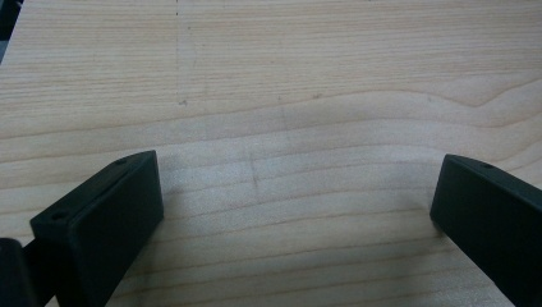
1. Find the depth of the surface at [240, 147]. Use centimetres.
11 centimetres
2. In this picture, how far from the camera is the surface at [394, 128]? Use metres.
0.11 metres
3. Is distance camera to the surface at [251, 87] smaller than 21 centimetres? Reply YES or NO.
YES
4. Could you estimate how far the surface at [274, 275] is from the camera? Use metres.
0.09 metres
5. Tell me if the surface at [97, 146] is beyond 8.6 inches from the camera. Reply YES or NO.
NO
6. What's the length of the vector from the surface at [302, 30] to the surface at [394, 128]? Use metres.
0.07 metres
